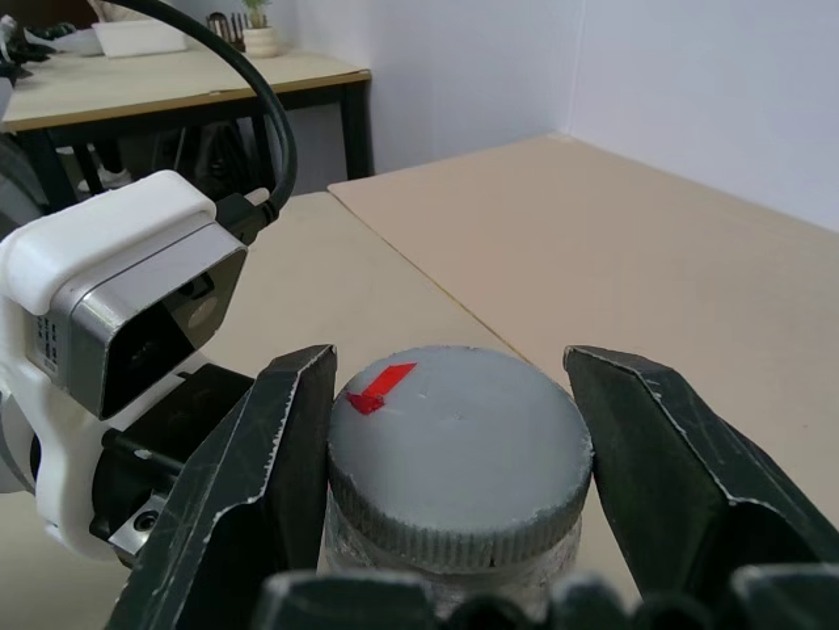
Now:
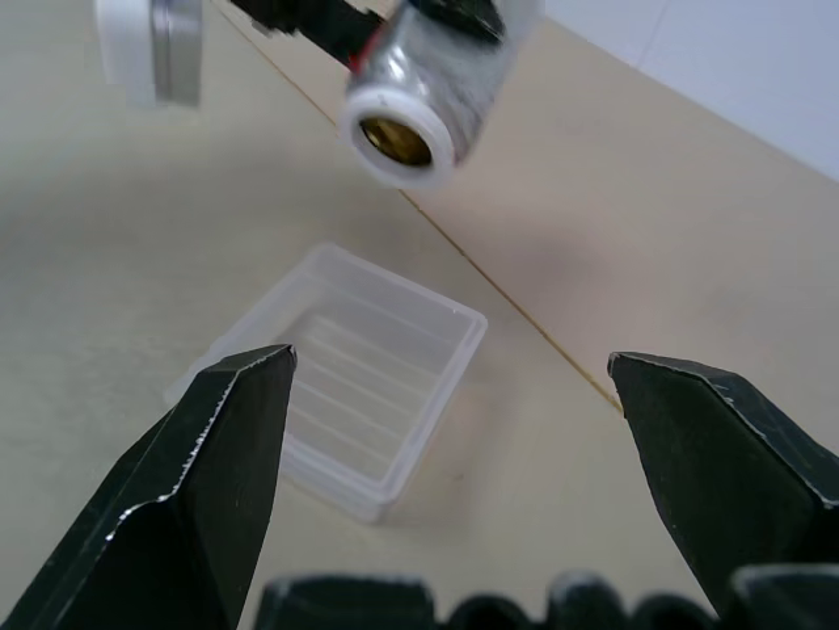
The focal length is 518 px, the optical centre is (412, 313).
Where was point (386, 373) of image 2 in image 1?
out of view
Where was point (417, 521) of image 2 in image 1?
out of view
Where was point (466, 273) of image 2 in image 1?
hidden
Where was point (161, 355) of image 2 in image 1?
out of view
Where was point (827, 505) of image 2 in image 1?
on the gripper
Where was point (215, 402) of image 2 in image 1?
on the gripper
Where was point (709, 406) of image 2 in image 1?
on the gripper
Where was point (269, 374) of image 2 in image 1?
on the gripper
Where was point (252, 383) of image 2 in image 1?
on the gripper
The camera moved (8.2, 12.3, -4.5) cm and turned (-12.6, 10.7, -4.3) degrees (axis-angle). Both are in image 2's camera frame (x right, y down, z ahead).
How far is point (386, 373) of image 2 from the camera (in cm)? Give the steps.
Same point in image 1: out of view, so can't triangulate
Depth by eye ≈ 29.6 cm
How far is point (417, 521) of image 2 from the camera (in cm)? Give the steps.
Same point in image 1: out of view, so can't triangulate
Depth by eye ≈ 24.1 cm
